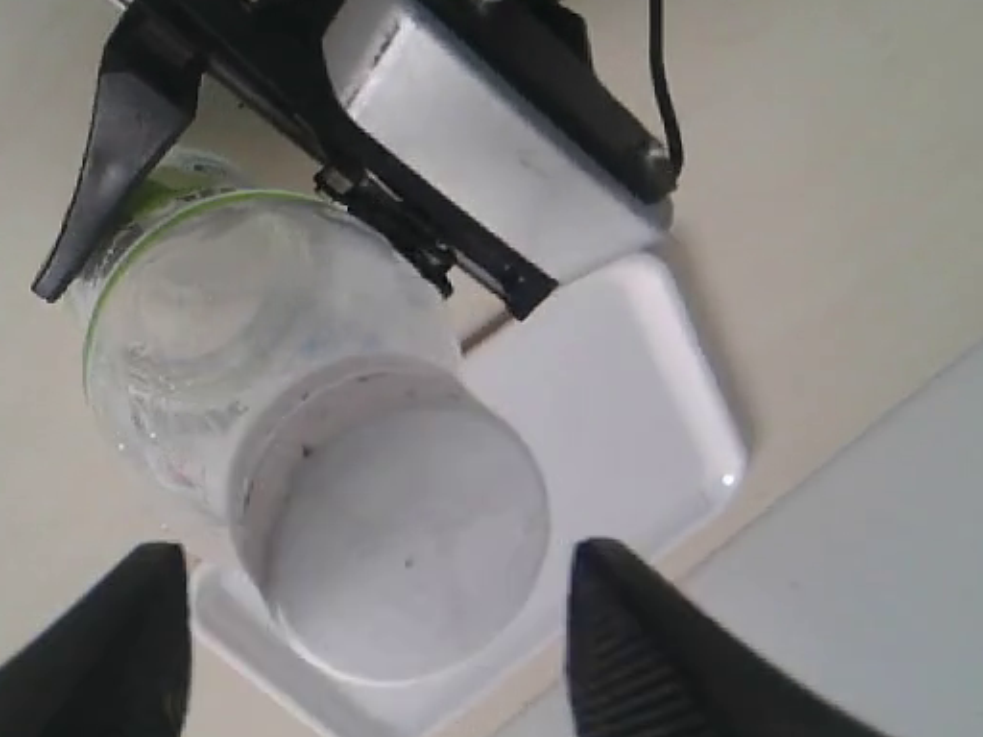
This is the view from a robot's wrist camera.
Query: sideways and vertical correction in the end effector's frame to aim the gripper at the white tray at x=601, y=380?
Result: Right 4.4 in / down 3.8 in
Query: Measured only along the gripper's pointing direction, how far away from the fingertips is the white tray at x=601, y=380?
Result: 12.3 in
